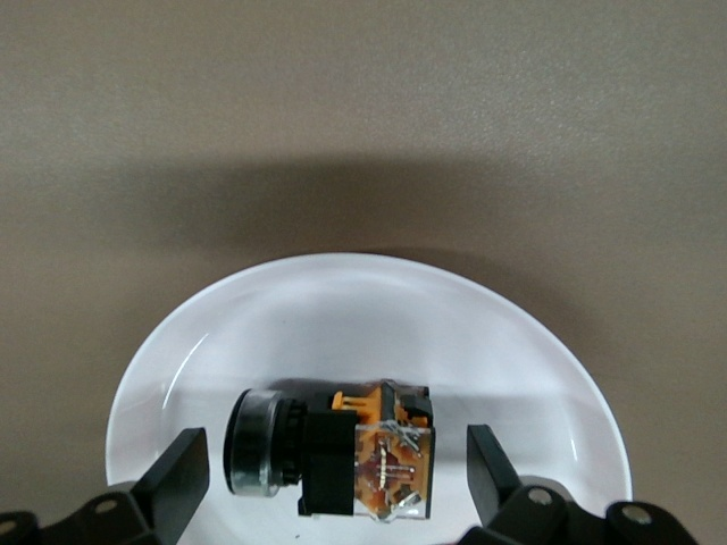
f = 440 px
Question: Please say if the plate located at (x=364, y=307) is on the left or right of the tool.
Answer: right

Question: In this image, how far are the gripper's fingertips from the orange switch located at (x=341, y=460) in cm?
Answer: 1.9

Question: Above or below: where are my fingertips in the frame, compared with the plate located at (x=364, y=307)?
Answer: below

